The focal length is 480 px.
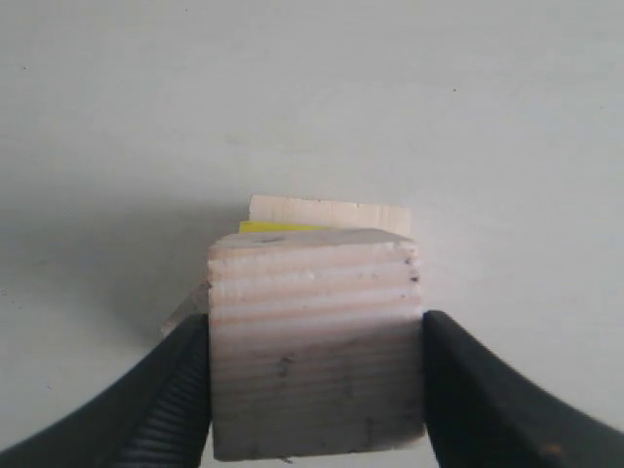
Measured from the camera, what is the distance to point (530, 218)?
308mm

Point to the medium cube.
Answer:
(317, 341)

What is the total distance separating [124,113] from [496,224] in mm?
265

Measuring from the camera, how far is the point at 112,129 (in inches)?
13.46

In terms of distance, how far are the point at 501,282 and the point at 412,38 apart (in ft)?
0.558

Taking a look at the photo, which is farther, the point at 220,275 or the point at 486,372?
the point at 220,275

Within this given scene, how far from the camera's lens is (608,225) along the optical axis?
303 millimetres

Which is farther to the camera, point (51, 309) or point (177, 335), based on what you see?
point (51, 309)

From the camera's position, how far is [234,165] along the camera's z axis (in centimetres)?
33.1

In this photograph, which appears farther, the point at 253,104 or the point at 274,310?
the point at 253,104

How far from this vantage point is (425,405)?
108 mm

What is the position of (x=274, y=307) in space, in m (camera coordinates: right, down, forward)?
(-0.008, 0.020, 0.106)

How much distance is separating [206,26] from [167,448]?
31.2cm

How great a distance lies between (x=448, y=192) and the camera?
315 mm

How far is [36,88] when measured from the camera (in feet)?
1.149

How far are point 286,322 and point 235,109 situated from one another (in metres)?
0.251

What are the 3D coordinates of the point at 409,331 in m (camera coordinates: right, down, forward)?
(0.022, 0.026, 0.108)

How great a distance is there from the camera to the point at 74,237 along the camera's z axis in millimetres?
342
